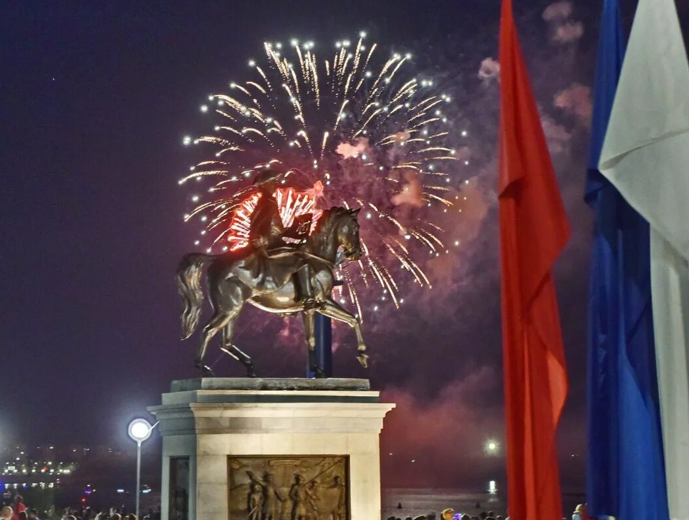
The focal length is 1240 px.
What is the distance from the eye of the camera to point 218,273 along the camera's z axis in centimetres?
2139

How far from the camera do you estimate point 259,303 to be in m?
21.7

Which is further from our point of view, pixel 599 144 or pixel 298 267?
pixel 298 267

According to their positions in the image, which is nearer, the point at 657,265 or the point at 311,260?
the point at 657,265

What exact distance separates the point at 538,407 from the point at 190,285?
1125cm

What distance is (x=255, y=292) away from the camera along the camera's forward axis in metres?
21.4

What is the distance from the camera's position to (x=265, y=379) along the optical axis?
20849 millimetres

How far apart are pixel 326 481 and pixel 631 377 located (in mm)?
10188

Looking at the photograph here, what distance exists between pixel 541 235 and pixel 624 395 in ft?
5.37

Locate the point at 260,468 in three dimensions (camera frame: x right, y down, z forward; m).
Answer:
(-1.38, 3.41, 20.21)

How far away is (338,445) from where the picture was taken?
67.8 feet

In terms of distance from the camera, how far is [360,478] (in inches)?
814

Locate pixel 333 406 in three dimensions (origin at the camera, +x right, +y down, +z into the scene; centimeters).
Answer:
(-18, 245, 2067)

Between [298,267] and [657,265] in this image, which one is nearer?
[657,265]

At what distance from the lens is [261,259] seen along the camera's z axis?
70.3ft

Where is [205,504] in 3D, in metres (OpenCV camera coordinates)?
(-2.23, 3.92, 19.76)

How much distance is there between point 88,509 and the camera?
1280 inches

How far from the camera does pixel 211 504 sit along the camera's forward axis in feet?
64.9

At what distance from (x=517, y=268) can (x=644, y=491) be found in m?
2.27

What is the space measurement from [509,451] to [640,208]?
2481mm

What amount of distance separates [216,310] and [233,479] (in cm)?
302
